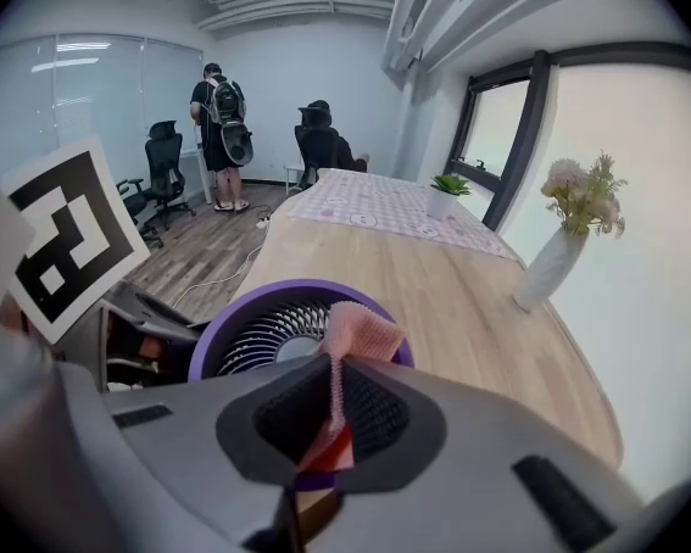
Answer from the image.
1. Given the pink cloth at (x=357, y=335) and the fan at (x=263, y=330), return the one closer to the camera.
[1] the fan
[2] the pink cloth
[2] the pink cloth
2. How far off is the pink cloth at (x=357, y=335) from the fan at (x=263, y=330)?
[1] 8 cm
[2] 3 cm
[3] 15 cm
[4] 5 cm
[1] 8 cm
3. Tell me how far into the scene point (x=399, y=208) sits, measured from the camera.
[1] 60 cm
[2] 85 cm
[1] 60 cm
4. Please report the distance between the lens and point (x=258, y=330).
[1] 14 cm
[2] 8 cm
[1] 14 cm
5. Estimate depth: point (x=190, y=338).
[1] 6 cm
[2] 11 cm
[2] 11 cm
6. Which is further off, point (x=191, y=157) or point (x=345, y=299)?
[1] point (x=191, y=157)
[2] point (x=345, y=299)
[1] point (x=191, y=157)
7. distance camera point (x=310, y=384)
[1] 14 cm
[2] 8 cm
[2] 8 cm
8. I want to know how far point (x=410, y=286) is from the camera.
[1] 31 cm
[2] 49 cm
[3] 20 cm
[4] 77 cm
[1] 31 cm
